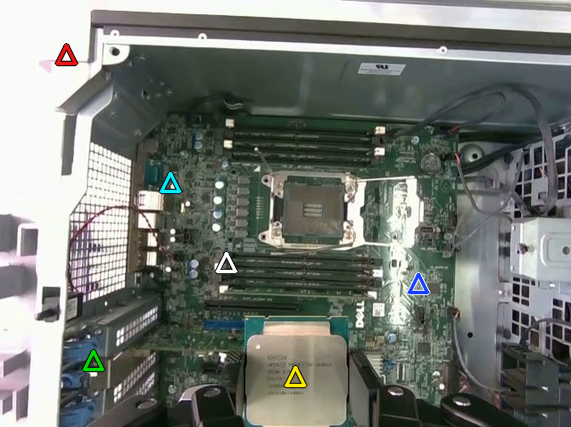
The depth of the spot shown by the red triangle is 19.8 centimetres.
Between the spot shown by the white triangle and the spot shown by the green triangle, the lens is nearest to the spot shown by the green triangle.
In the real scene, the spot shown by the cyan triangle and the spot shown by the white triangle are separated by 9.8 centimetres, point to point.
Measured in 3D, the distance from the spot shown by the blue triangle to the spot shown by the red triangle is 33.5 centimetres.
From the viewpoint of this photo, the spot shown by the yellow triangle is 14.3 centimetres away.
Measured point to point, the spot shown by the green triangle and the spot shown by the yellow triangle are 16.0 centimetres apart.
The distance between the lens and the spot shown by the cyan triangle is 34.6 centimetres.
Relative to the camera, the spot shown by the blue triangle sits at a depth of 34.6 centimetres.
